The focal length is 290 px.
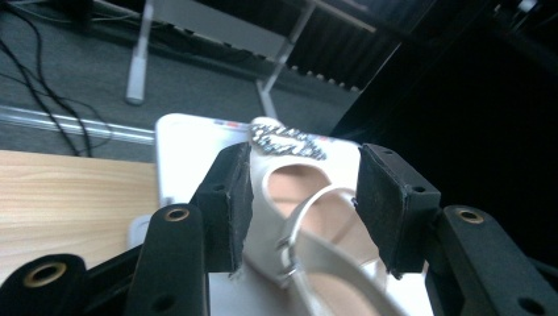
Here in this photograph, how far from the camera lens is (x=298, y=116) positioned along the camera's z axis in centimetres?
195.6

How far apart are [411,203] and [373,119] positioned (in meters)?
1.50

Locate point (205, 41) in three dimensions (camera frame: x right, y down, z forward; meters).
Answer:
(-0.514, -0.821, 2.001)

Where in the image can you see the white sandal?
(309, 217)

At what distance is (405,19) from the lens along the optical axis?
6.292 ft

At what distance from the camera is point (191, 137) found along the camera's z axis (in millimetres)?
230

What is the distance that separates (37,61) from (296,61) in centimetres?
160.8

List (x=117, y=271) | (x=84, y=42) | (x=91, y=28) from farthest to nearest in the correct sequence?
(x=91, y=28) → (x=84, y=42) → (x=117, y=271)

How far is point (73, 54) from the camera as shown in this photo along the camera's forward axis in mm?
1347

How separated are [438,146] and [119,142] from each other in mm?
1293

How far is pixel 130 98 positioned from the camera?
1.29 meters

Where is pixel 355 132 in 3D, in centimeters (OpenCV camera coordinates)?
(42.6, -14.4, 158.5)

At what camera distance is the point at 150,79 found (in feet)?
4.87

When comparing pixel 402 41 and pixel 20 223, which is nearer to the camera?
pixel 20 223

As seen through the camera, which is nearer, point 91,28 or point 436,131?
point 436,131

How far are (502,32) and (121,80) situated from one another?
160.4cm

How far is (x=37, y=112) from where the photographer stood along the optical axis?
1050mm

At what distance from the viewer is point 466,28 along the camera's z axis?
3.586 ft
